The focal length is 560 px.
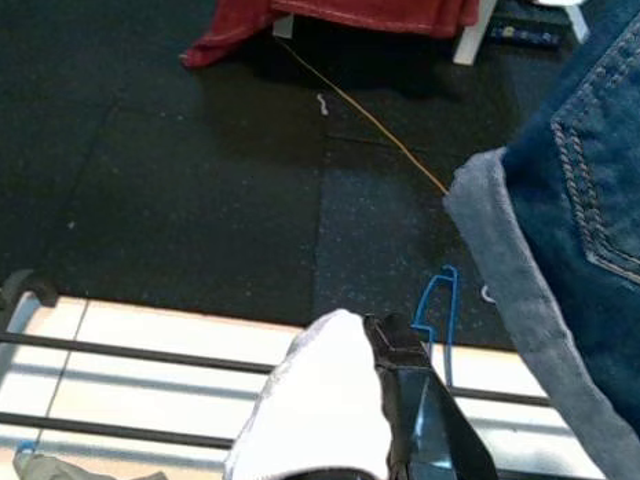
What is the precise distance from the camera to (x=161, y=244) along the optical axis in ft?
3.235

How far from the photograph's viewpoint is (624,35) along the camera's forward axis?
0.208 meters

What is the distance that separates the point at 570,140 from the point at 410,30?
1015mm

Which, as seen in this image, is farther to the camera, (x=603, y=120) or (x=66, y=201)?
(x=66, y=201)

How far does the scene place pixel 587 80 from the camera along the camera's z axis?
0.711 ft

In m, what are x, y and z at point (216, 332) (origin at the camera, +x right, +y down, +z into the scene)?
(-0.170, 0.152, 0.906)

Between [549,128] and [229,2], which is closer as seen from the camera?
[549,128]

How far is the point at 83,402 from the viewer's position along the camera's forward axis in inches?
31.97

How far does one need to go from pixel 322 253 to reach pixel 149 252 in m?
0.310

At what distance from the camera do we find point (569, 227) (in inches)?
9.01

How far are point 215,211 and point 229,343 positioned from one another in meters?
0.274

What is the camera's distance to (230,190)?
1.085m

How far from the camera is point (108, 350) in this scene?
76.8 cm

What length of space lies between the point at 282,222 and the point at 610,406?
84.9 centimetres

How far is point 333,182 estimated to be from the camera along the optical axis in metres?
1.135

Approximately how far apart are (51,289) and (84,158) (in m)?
0.315

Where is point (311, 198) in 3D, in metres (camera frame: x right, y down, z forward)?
(-0.017, -0.080, 1.102)

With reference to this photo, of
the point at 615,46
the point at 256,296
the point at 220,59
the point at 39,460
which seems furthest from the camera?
the point at 220,59

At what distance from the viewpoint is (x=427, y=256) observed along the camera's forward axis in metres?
1.056

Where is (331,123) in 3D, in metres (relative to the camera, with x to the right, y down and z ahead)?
(0.023, -0.256, 1.241)

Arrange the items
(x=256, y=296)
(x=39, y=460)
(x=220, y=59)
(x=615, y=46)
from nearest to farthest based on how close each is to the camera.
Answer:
(x=615, y=46) < (x=39, y=460) < (x=256, y=296) < (x=220, y=59)

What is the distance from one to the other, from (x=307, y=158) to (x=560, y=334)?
0.955 meters

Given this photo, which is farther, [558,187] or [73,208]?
[73,208]
